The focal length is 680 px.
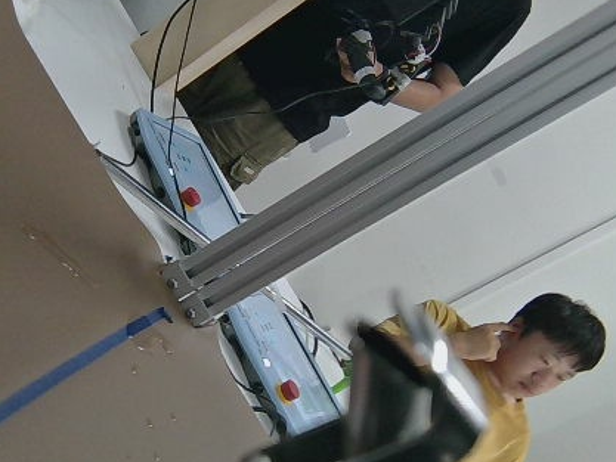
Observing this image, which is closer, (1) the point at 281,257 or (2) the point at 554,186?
(1) the point at 281,257

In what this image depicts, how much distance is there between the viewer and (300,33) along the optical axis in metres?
1.502

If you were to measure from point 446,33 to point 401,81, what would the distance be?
0.739 feet

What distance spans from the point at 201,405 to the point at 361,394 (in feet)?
1.448

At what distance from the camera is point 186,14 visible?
127.0cm

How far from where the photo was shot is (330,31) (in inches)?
58.42

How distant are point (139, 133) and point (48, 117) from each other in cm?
41.9

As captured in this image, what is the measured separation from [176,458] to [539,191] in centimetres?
222.2

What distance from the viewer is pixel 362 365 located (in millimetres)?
177

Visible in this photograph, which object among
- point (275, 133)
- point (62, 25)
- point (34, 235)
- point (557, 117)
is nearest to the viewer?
point (34, 235)

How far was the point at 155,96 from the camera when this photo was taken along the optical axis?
1268 mm

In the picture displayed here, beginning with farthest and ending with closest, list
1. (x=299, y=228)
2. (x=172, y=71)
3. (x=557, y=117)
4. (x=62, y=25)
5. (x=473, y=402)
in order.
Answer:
(x=172, y=71) > (x=62, y=25) > (x=299, y=228) > (x=557, y=117) > (x=473, y=402)

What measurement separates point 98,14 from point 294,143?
0.600 meters

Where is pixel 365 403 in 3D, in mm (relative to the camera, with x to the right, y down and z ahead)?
(15, 44, 174)

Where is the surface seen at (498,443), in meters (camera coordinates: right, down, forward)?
(0.444, 0.496, 1.579)

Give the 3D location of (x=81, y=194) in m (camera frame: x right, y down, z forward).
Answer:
(-0.201, -0.033, 0.603)

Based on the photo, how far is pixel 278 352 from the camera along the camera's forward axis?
3.400 feet

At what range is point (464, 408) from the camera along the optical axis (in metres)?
0.168

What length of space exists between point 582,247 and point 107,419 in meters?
2.318

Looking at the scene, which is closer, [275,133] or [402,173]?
[402,173]

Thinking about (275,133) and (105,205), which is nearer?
(105,205)

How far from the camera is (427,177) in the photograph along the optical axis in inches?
23.04

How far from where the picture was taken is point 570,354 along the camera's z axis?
57.16 inches
